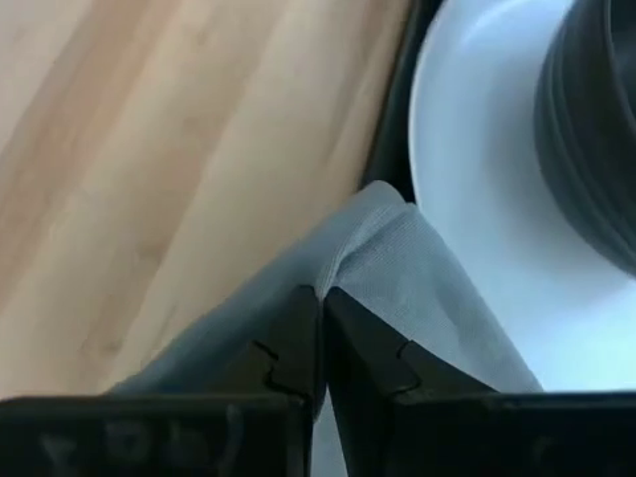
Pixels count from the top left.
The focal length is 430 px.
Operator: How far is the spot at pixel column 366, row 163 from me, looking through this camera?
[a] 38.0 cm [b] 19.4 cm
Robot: [b]
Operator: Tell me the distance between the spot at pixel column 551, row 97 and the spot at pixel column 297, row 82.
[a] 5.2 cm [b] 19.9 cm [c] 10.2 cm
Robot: [c]
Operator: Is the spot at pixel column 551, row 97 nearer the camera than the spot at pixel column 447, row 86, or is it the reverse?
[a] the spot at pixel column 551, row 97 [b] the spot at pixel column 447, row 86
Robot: [a]
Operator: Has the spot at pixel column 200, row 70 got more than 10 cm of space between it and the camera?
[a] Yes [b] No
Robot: [a]
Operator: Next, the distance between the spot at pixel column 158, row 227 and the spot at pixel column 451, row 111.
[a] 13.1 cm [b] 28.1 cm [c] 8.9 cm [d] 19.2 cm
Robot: [a]
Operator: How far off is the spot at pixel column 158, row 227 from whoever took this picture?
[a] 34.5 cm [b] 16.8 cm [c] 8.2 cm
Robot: [b]
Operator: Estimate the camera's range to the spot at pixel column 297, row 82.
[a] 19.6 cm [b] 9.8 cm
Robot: [a]
